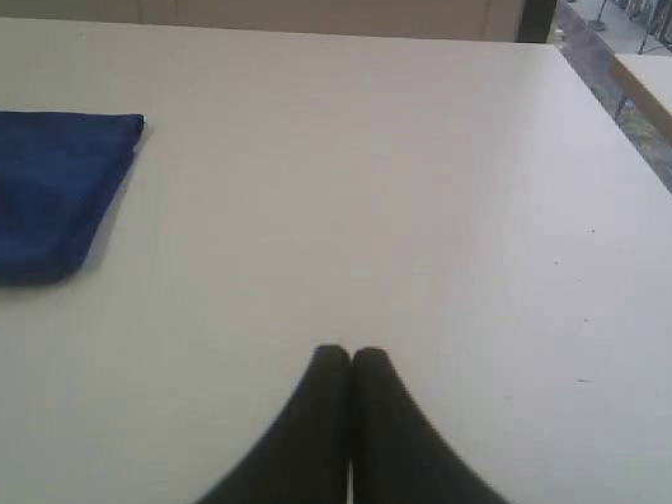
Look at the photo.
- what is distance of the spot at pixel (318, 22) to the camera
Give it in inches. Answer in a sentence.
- From where the picture was taken, the spot at pixel (318, 22) is about 39.9 in away.
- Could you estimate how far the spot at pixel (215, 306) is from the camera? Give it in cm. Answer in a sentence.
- The spot at pixel (215, 306) is at a depth of 35.0 cm.
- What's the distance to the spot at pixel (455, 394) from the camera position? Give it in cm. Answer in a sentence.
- The camera is separated from the spot at pixel (455, 394) by 31.1 cm.
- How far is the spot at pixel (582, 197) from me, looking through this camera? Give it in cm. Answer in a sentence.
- The spot at pixel (582, 197) is at a depth of 45.4 cm.
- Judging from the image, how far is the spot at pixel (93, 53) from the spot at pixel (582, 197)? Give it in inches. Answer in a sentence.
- The segment joining the spot at pixel (93, 53) and the spot at pixel (582, 197) has a length of 18.5 in.
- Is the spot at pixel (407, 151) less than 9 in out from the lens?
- Nope
